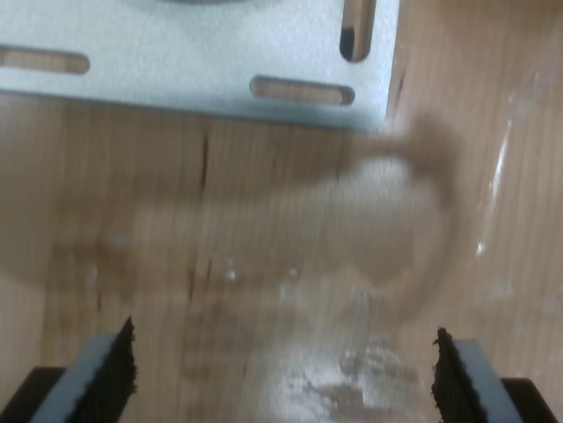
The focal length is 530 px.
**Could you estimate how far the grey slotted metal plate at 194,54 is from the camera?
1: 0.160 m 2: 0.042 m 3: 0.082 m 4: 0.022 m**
1: 0.160 m

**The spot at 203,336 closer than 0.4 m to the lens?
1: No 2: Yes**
2: Yes

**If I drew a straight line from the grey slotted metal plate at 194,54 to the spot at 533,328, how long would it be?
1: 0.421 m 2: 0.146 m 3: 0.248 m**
2: 0.146 m

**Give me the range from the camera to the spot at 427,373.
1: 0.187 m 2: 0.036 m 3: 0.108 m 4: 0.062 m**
1: 0.187 m

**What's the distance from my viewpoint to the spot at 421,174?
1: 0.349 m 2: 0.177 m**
2: 0.177 m

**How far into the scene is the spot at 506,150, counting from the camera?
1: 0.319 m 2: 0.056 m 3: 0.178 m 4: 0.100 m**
3: 0.178 m

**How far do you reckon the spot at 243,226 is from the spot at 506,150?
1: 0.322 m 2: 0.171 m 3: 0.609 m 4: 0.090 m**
4: 0.090 m

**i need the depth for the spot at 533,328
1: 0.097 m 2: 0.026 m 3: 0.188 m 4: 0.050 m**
3: 0.188 m

